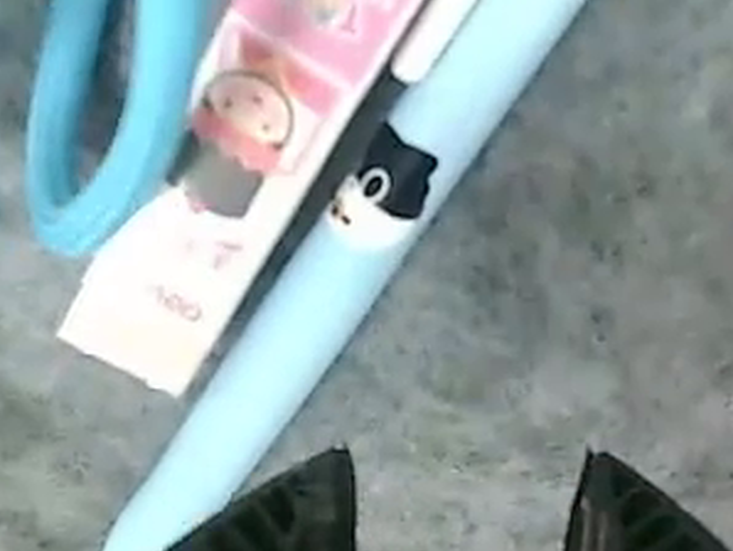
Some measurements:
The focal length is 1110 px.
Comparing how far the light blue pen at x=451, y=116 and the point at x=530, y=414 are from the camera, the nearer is the light blue pen at x=451, y=116.
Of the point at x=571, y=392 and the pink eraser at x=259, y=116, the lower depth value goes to the pink eraser at x=259, y=116.
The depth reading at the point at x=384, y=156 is 12.1 cm.
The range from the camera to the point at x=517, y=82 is 11.7 cm.
